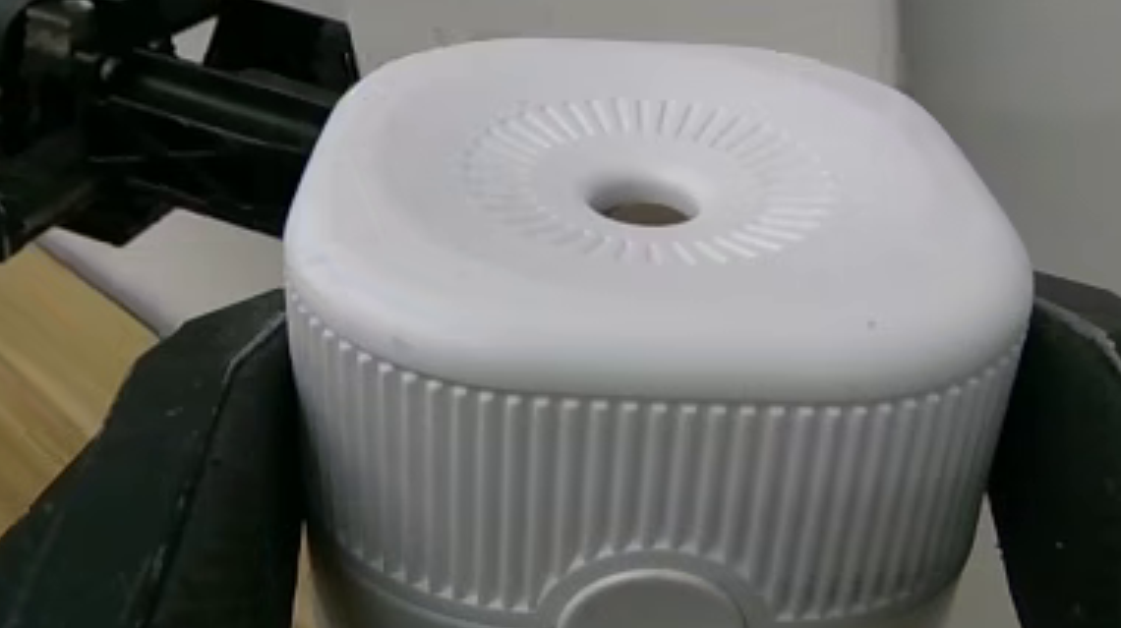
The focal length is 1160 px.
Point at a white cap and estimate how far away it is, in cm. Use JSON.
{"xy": [659, 319], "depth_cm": 7.4}
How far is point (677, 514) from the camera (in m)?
0.07
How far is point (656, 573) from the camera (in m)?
0.07
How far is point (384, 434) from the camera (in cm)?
7.6
